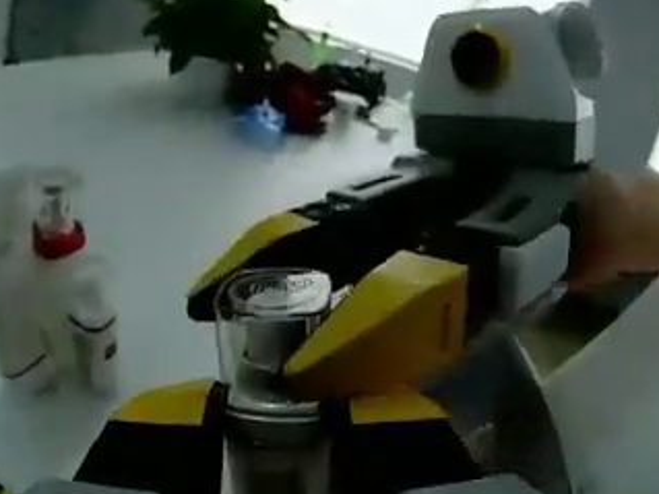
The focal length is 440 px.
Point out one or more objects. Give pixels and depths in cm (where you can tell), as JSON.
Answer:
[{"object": "clear cap", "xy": [271, 379]}, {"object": "potted plant", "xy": [222, 27], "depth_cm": 87.6}, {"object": "small bottle", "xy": [93, 340], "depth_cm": 26.1}, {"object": "red-collared pump bottle", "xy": [56, 263], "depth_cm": 24.6}]

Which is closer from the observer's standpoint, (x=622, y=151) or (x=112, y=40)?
(x=622, y=151)

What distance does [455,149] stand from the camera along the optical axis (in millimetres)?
184

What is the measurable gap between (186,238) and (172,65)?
1.780ft

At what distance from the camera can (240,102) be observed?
105.2 cm

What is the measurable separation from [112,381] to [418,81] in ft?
0.97

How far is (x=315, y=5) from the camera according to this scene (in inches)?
83.29

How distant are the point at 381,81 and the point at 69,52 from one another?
92.63 inches

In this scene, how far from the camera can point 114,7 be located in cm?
229.9

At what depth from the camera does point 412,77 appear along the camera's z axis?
2099mm

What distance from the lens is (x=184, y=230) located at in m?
0.53

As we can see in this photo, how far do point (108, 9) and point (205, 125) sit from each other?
2.24m

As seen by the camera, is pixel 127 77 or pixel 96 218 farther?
pixel 127 77

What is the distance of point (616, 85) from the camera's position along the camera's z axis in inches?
71.63

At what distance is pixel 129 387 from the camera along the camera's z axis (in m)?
0.32

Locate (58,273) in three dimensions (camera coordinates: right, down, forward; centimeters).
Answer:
(-17.5, 2.2, 24.7)

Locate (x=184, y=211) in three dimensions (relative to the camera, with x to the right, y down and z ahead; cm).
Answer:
(-19.6, -4.6, 57.4)

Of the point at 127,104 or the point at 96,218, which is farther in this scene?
the point at 127,104
